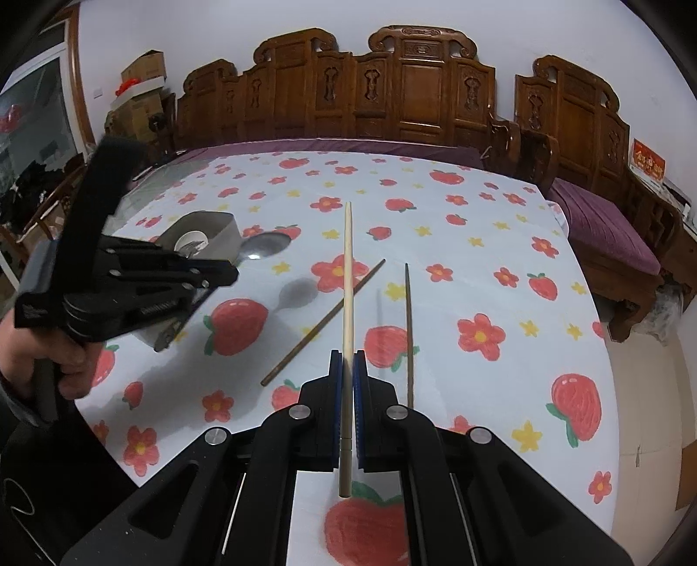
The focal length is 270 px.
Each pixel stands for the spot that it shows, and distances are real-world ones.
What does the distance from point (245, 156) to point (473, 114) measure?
100.6cm

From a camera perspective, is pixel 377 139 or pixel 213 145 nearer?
pixel 377 139

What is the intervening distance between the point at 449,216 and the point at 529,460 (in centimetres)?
37.3

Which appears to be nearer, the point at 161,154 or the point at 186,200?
the point at 186,200

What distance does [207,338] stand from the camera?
26.8 cm

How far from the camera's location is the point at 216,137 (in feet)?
4.693

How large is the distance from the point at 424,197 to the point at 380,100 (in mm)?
960

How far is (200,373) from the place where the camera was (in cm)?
23.8

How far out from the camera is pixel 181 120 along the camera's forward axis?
1.428 metres

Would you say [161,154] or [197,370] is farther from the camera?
[161,154]

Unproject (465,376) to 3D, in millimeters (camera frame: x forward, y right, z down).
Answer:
(223, 110, 77)

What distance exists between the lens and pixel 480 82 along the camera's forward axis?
0.830 metres

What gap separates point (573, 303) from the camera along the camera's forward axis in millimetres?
268

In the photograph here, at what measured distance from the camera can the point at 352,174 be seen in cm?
54.6

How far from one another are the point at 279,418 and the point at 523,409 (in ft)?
0.748

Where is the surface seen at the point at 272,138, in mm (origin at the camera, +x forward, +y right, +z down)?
(1330, -433, -901)

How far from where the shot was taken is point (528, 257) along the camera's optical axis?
33.5 cm
